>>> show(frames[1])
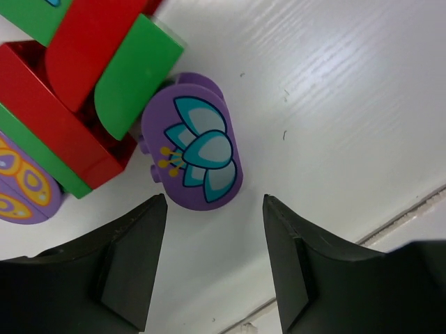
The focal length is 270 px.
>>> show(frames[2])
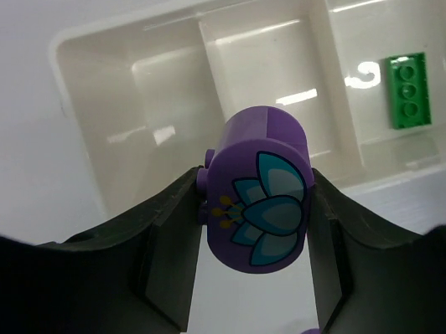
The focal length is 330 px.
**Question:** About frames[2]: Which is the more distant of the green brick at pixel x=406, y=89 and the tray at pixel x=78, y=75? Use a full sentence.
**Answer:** Between the green brick at pixel x=406, y=89 and the tray at pixel x=78, y=75, the object deeper in the scene is the green brick.

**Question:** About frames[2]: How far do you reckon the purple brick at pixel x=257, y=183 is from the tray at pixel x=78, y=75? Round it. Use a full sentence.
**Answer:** The vector from the purple brick at pixel x=257, y=183 to the tray at pixel x=78, y=75 has a length of 6 in.

